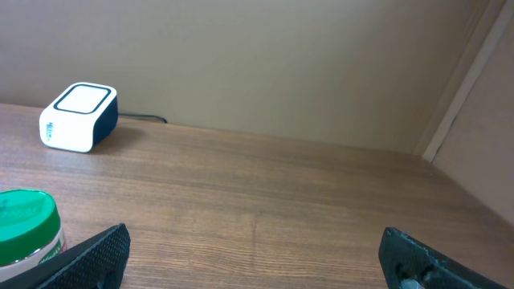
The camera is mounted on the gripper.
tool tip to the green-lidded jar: 8.3 inches
